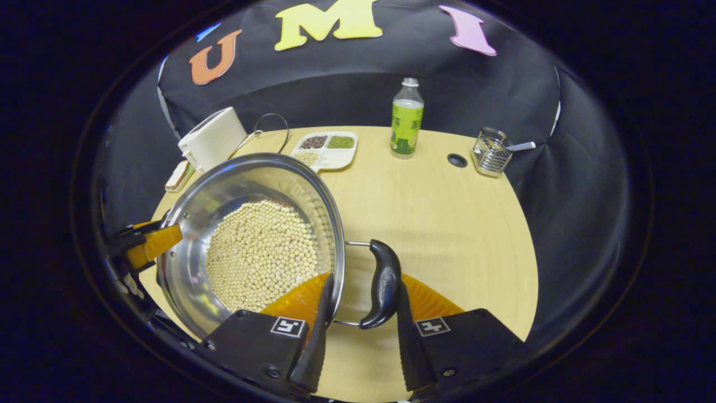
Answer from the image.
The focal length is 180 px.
How far does the camera sit from the point at (323, 281)?
A: 128 mm
B: 246 mm
A
In this photo, does the point at (468, 154) lie less than 200 mm from the point the shot was taken from?
A: Yes
B: No
B
What is the distance between the point at (364, 90) and the point at (335, 232), measured point to point?
A: 396 mm
B: 277 mm
C: 566 mm
D: 809 mm
C
